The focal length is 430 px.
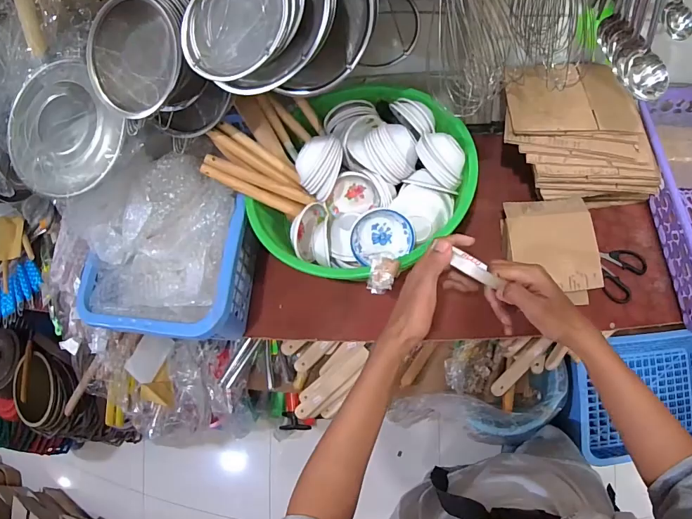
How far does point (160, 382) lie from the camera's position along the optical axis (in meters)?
1.023

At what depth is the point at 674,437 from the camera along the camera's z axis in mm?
323

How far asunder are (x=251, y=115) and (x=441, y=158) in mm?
312

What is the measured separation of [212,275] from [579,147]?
1.908ft

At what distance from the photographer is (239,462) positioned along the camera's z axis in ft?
11.871

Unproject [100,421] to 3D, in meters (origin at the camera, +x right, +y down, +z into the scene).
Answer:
(-0.847, 0.532, 1.204)

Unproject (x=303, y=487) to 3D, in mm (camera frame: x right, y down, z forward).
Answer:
(-53, 232, 402)

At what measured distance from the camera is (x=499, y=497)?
0.395m

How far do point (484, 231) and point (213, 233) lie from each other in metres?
0.440

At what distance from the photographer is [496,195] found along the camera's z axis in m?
0.718

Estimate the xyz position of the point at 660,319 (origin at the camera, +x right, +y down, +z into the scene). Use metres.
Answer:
(0.494, 0.105, 0.554)

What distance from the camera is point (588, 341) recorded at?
386mm

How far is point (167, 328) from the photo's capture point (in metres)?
0.581

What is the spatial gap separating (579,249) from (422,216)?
0.228 metres

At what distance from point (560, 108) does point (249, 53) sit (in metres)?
0.456

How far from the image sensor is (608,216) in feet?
2.162

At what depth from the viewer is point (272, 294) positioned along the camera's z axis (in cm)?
72.4
